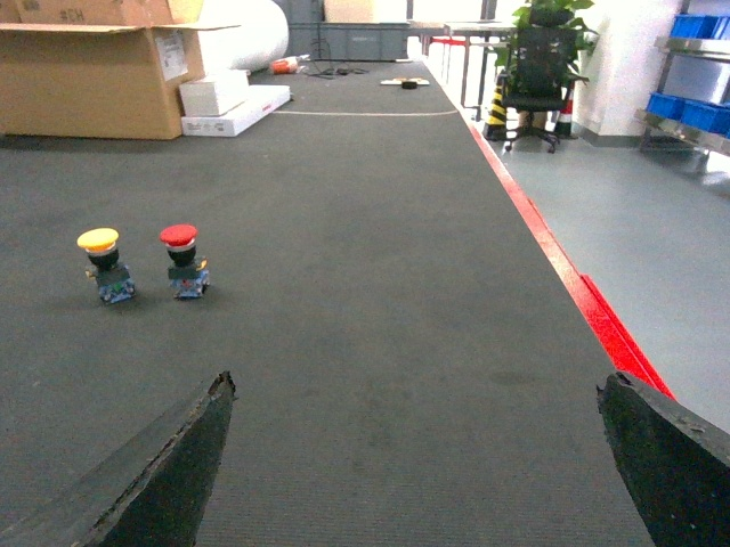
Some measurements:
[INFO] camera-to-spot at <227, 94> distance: 1.178 m
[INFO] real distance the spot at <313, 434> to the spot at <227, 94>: 1.077 m
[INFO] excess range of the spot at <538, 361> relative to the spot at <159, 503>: 0.361 m
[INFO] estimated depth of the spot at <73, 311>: 0.494 m
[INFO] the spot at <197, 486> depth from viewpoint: 0.085 m
